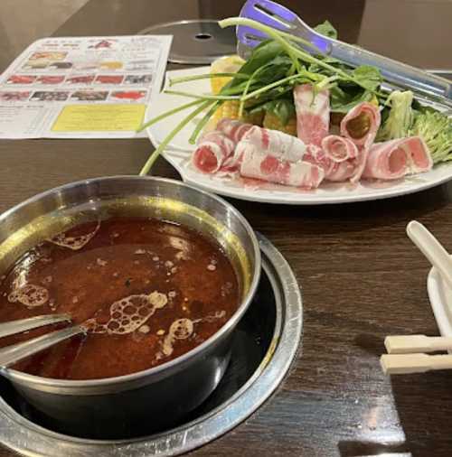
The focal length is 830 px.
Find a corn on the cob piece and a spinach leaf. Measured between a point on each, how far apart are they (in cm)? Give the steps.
Corn on the cob piece: pixel (219, 85), depth ≈ 88.8 cm
Spinach leaf: pixel (261, 56), depth ≈ 81.5 cm
Offset across the image ≈ 4.5 cm
Depth offset = 88.8 - 81.5 = 7.3 cm
Distance = sqrt(offset across the image^2 + depth offset^2) = sqrt(4.5^2 + 7.3^2) = 8.6 cm
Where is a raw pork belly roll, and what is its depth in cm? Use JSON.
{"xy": [280, 170], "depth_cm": 74.2}
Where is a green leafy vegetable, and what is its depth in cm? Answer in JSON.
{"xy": [398, 116], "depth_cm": 78.5}
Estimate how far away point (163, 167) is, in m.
0.820
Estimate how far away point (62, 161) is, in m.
0.826
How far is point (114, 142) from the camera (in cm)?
86.0
